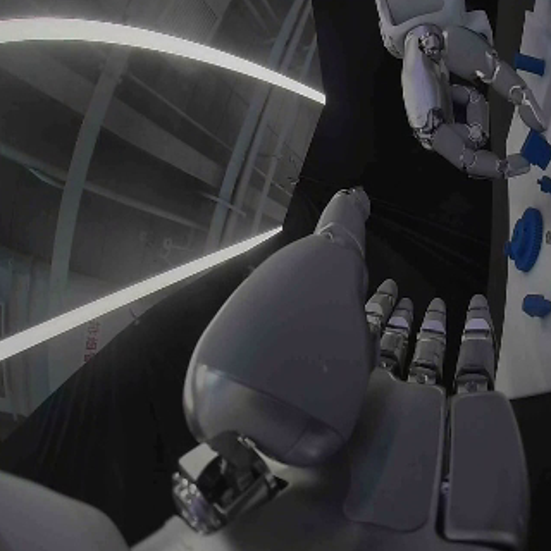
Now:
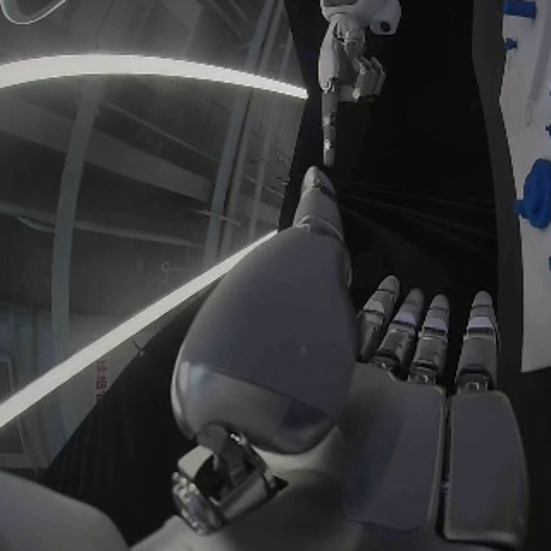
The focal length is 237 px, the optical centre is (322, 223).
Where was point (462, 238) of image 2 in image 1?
[459, 267]
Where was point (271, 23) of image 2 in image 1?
[297, 23]
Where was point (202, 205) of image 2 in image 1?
[210, 190]
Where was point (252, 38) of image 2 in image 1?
[277, 35]
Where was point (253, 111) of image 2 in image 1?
[271, 106]
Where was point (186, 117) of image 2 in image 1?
[205, 102]
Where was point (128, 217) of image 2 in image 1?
[137, 189]
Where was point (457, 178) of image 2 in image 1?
[461, 208]
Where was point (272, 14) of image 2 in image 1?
[300, 15]
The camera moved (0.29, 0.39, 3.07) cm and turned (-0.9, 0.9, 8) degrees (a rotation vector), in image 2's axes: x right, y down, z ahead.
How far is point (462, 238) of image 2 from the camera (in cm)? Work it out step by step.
In image 1: (459, 267)
Lens distortion: too large to triangulate
Depth by eye ≈ 92.2 cm
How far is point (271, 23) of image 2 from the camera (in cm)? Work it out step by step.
In image 1: (297, 23)
Lens distortion: too large to triangulate
Depth by eye ≈ 256.9 cm
